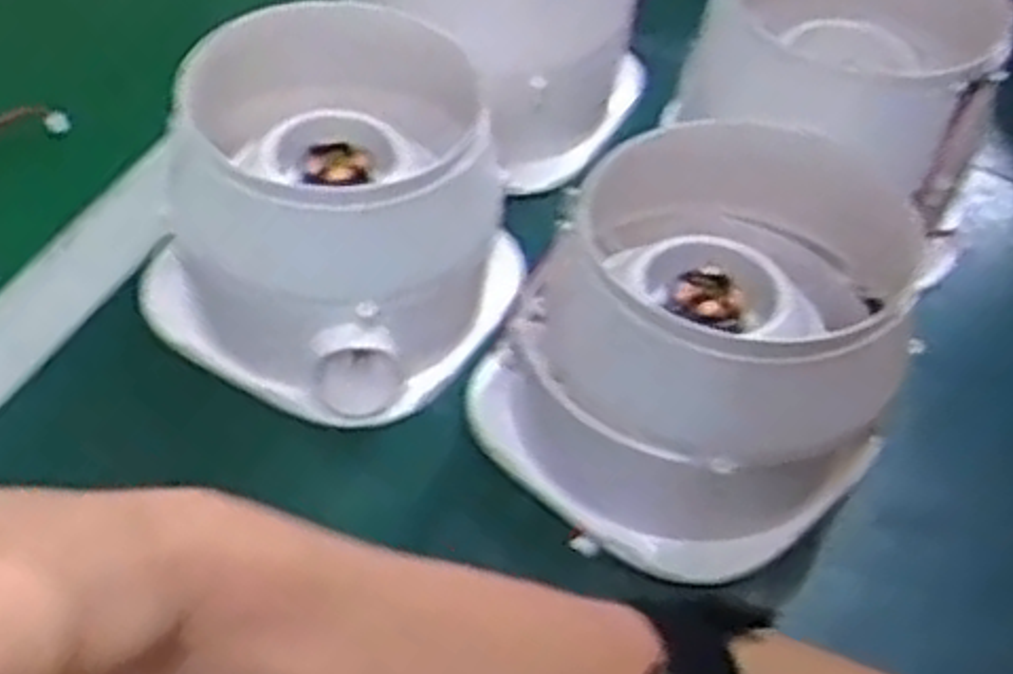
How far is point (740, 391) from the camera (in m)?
0.42
